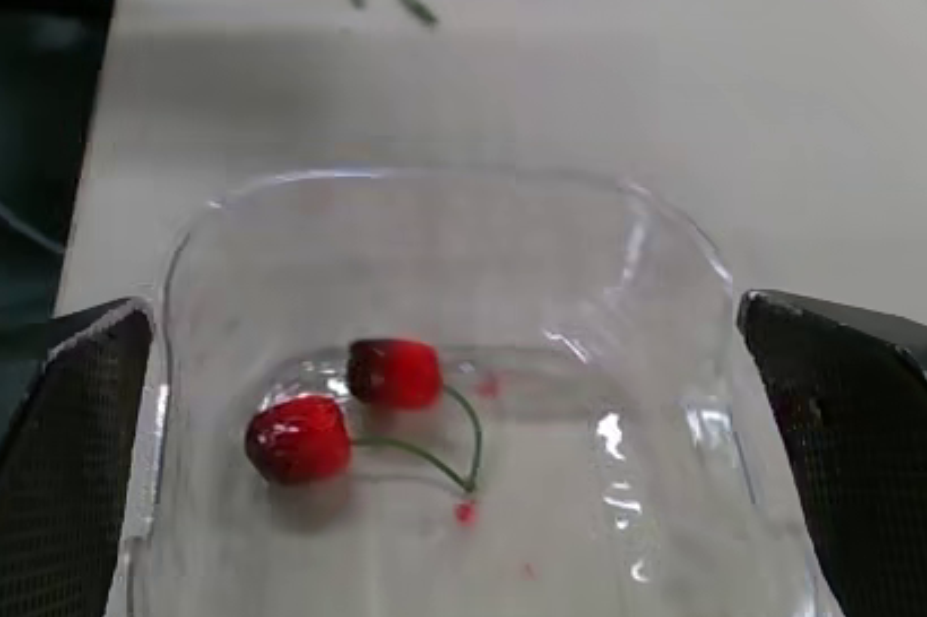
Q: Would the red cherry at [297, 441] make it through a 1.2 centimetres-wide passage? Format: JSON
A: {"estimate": false}
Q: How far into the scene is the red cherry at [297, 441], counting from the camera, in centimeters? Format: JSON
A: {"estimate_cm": 26.9}
